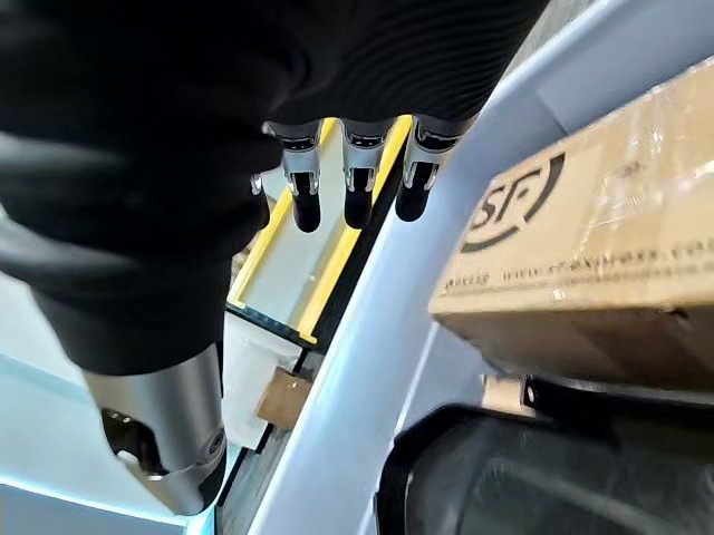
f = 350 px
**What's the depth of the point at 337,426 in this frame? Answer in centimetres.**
~31.5 centimetres.

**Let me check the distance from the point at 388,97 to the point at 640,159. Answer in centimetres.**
~16.7 centimetres.

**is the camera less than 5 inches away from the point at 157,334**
Yes.

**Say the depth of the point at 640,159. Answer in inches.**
~6.8 inches.

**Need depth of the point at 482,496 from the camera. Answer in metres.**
~0.193 metres.

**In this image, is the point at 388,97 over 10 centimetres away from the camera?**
No.

